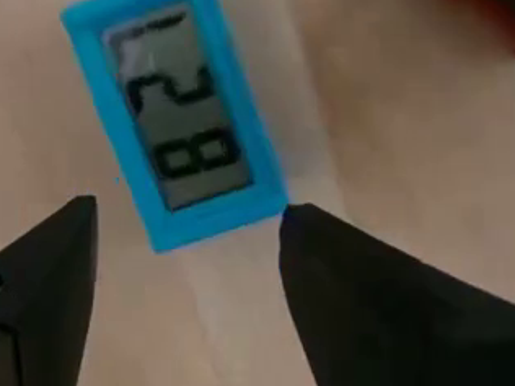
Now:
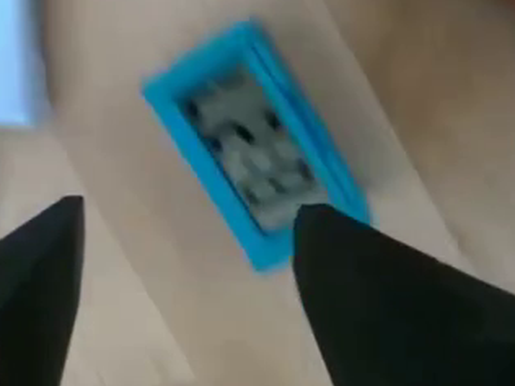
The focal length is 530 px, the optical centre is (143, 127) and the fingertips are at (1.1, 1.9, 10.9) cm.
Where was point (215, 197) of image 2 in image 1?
[123, 159]
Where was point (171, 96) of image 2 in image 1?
[95, 27]
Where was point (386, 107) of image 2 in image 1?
[318, 88]
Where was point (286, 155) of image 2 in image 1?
[212, 120]
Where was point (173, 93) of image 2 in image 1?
[97, 24]
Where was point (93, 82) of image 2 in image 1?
out of view
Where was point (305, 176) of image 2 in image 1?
[230, 148]
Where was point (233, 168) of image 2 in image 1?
[150, 127]
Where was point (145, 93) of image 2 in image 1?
[64, 18]
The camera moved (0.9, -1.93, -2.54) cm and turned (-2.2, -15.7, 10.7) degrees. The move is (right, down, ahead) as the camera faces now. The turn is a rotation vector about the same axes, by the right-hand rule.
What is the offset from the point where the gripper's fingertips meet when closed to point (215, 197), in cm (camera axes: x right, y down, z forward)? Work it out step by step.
Match in image 1: (123, 159)
Lens distortion: small
Without the rotation = (123, 159) rotated by (2.2, 15.7, -10.7) degrees = (274, 129)
Shift in y = 129 − 197 = -68 px
Pixels from centre = 129 − 127 = 2 px
Depth = (focal length × move down − pixels from centre × move ahead) / shift = (530 × (-1.93) − 2 × (-2.54)) / (-68) = (-1022.9 − (-5.08)) / (-68) = -1017.82 / (-68) = 15.0 cm
Right of the camera = (x − centre x) × depth / focal length = (215 − 143) × 15.0 / 530 = 2.0 cm
Down from the camera = (y − centre y) × depth / focal length = (197 − 127) × 15.0 / 530 = 2.0 cm
Offset = (right, down, depth) − fingertips = (2.0, 2.0, 15.0) − (1.1, 1.9, 10.9) = (0.9, 0.1, 4.1) cm
Between the fingers? no
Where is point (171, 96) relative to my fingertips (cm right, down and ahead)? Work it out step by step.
Match in image 1: (95, 27)
Lens distortion: small
Without the rotation = (95, 27) rotated by (2.2, 15.7, -10.7) degrees = (221, 2)
Shift in y = 2 − 96 = -94 px
Pixels from centre = 2 − 127 = -125 px
Depth = (focal length × move down − pixels from centre × move ahead) / shift = (530 × (-1.93) − (-125) × (-2.54)) / (-94) = (-1022.9 − 317.5) / (-94) = -1340.4 / (-94) = 14.3 cm
Right of the camera = (x − centre x) × depth / focal length = (171 − 143) × 14.3 / 530 = 0.8 cm
Down from the camera = (y − centre y) × depth / focal length = (96 − 127) × 14.3 / 530 = -0.8 cm
Offset = (right, down, depth) − fingertips = (0.8, -0.8, 14.3) − (1.1, 1.9, 10.9) = (-0.3, -2.7, 3.4) cm
Between the fingers? no
